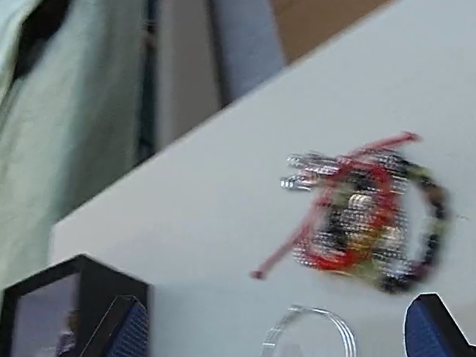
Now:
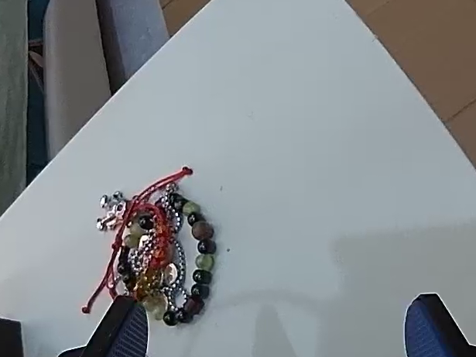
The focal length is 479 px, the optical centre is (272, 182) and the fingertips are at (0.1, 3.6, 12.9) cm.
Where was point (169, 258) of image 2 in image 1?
[390, 220]
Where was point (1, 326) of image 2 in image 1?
[128, 284]
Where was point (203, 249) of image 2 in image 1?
[438, 214]
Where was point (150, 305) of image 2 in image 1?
[361, 269]
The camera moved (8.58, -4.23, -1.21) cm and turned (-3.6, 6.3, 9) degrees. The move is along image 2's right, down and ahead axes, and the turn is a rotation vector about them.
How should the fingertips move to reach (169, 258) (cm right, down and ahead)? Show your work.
Match in image 1: (390, 220)
Lens distortion: small
Corrected for the turn = (390, 220) rotated by (3.6, -6.3, -9) degrees = (337, 175)
Parallax in x = 337 - 169 = 168 px
Pixels from centre = 337 - 272 = 65 px
Depth = (focal length × move right - pixels from centre × move ahead) / parallax = (479 × 8.58 - 65 × (-1.21)) / 168 = (4109.82 - (-78.65)) / 168 = 4188.47 / 168 = 24.9 cm
Right of the camera ≈ -5.5 cm
Down from the camera ≈ 4.1 cm
From the fingertips = (right, down, depth) - fingertips = (-5.5, 4.1, 24.9) - (0.1, 3.6, 12.9) = (-5.6, 0.5, 12.0) cm
If I closed now, would that point be between the fingertips? no
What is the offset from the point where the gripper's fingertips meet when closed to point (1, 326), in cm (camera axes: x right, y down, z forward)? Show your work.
Match in image 1: (128, 284)
Lens distortion: too large to triangulate
Estimated depth ≈ 29.7 cm
Right of the camera ≈ -19.8 cm
Down from the camera ≈ 10.5 cm
From the fingertips = (right, down, depth) - fingertips = (-19.8, 10.5, 29.7) - (0.1, 3.6, 12.9) = (-19.9, 6.9, 16.8) cm
If I closed now, would that point be between the fingertips? no
